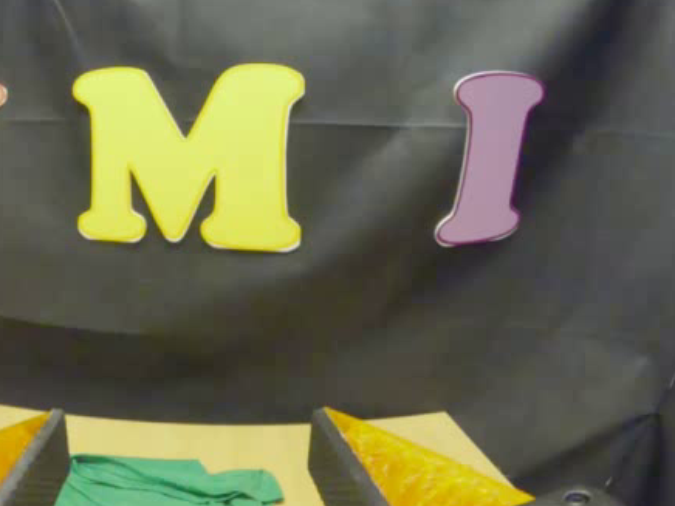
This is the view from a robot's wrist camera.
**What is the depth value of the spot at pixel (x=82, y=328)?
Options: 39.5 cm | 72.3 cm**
72.3 cm

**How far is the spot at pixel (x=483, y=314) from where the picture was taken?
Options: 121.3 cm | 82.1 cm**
82.1 cm

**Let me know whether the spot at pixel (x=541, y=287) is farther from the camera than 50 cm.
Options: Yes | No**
Yes

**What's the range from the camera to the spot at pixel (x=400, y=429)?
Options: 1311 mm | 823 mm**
823 mm

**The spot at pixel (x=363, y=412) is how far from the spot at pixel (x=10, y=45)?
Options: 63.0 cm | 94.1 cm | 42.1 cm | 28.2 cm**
94.1 cm

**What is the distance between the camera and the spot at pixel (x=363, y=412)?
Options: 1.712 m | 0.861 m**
0.861 m

